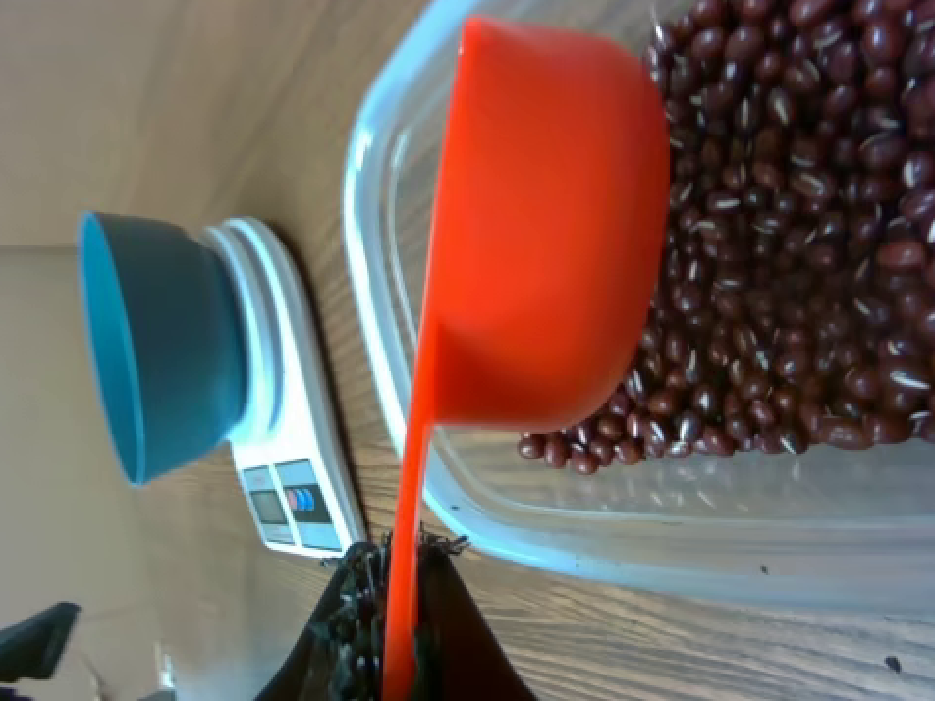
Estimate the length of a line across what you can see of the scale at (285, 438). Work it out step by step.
Actual size ≈ 21.1 cm
Edges: (231, 221), (314, 556)
Size in the image = sqrt((314 - 231)^2 + (556 - 221)^2) = 345 px
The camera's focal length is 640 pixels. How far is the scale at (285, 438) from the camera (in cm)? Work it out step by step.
Depth = focal length * actual size / size in the image = 640 * 21.1 / 345 = 39.1 cm
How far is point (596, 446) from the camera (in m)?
0.153
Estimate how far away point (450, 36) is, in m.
0.132
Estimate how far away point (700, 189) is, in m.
0.138
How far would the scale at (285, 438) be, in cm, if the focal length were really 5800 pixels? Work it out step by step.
Depth = focal length * actual size / size in the image = 5800 * 21.1 / 345 = 354.7 cm
